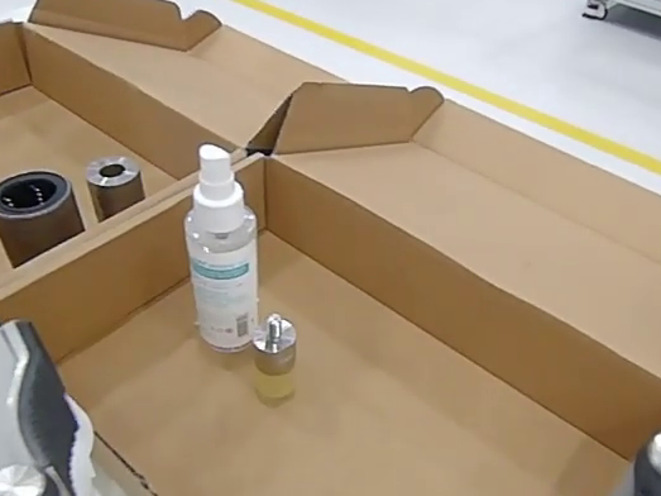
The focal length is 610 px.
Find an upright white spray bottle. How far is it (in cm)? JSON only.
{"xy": [221, 258], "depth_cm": 34.4}
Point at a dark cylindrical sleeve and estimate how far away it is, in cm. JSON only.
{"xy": [34, 218], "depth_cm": 37.2}
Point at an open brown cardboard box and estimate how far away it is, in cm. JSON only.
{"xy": [599, 349], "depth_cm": 34.5}
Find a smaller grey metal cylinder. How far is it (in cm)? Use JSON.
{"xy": [114, 186], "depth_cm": 43.1}
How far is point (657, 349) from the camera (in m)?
0.354
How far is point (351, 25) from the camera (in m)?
2.471
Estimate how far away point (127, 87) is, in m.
0.509
